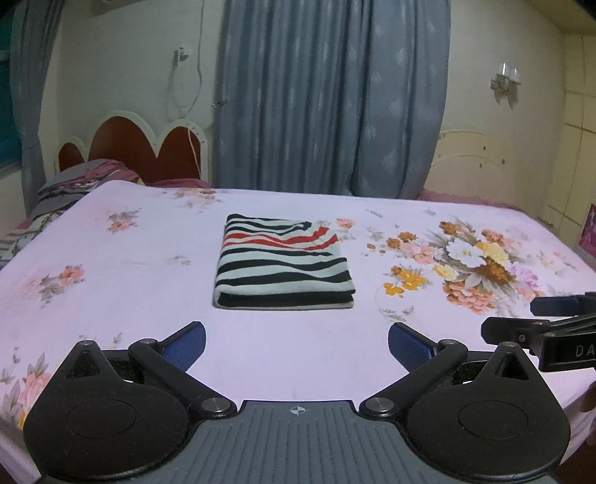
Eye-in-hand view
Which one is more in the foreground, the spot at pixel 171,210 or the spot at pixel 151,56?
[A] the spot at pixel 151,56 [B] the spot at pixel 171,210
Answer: B
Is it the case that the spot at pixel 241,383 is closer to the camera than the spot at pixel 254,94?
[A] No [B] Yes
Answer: B
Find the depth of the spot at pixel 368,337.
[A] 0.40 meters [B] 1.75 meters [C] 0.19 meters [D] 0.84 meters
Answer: A
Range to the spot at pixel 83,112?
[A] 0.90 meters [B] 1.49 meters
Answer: B
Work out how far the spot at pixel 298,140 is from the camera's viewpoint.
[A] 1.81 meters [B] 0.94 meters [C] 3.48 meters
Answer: A
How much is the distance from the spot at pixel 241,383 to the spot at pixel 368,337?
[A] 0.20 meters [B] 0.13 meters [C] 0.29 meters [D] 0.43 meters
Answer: A
